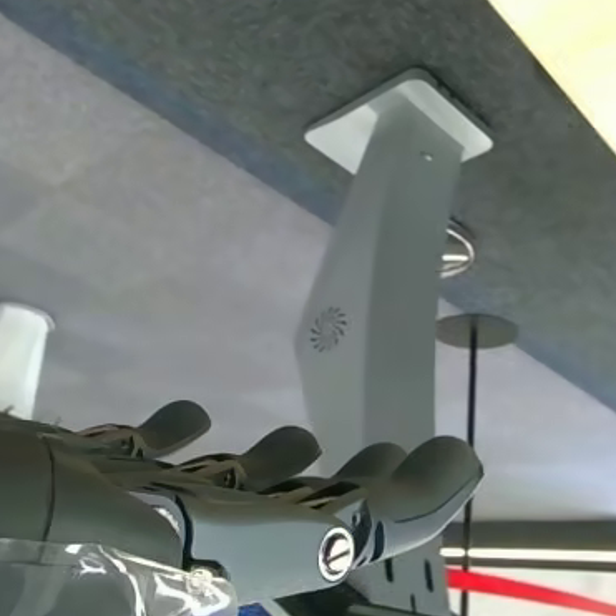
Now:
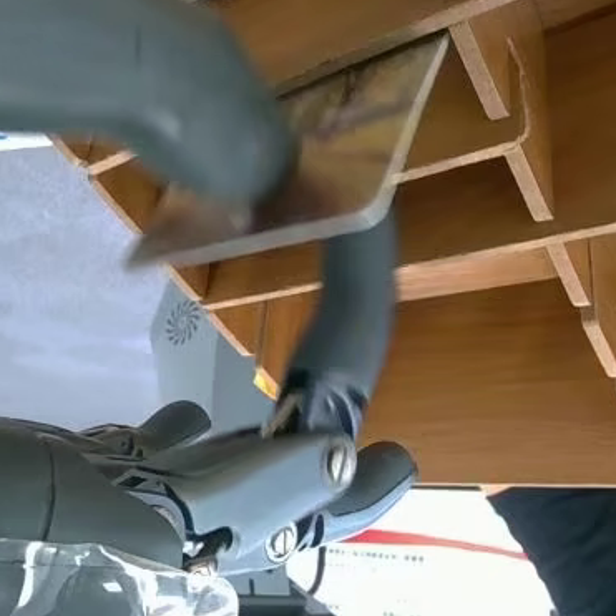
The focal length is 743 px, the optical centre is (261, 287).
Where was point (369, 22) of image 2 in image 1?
out of view
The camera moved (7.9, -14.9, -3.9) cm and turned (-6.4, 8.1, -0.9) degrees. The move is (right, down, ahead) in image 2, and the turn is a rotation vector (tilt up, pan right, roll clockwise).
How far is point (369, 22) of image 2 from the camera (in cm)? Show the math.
In image 1: out of view, so can't triangulate
Depth ≈ 13.4 cm
